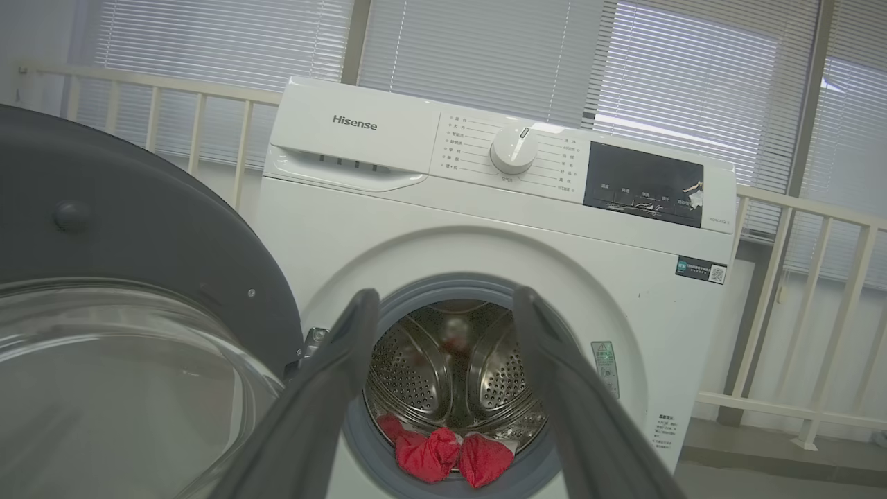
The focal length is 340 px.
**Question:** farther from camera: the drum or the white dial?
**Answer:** That's the drum.

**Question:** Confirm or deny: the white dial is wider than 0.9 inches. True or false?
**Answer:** true

